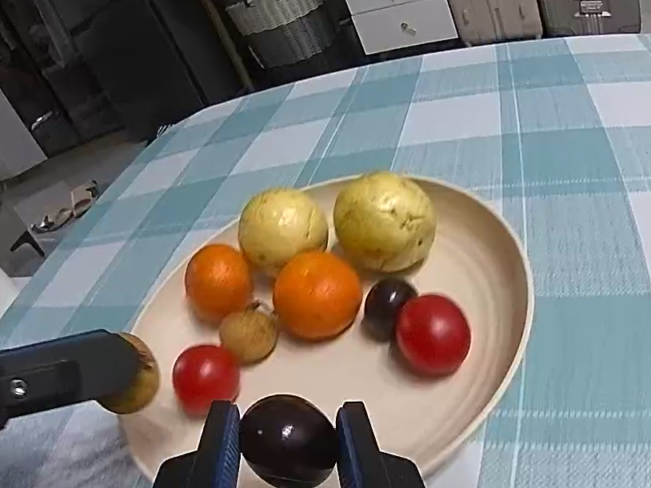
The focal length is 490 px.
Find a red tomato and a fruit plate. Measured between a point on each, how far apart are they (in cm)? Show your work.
Red tomato: at (433, 332), depth: about 17.7 cm
Fruit plate: at (424, 418), depth: about 17.9 cm
Gap across the image: about 3.3 cm
Depth gap = 17.9 - 17.7 = 0.2 cm
Distance = sqrt(gap across the image^2 + depth gap^2) = sqrt(3.3^2 + 0.2^2) = 3.3 cm
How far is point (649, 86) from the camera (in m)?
0.274
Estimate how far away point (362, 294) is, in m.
0.239
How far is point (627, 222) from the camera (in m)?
0.204
